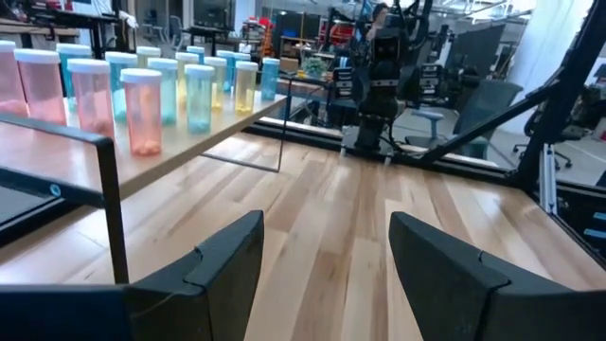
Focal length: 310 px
How much farther from the viewer is point (x=581, y=276) than point (x=375, y=292)?
8 centimeters.

whats closer to the camera point (x=184, y=133) or point (x=412, y=212)
Point (x=184, y=133).

Tell me the distance from the viewpoint to point (x=71, y=243).
33 centimeters.

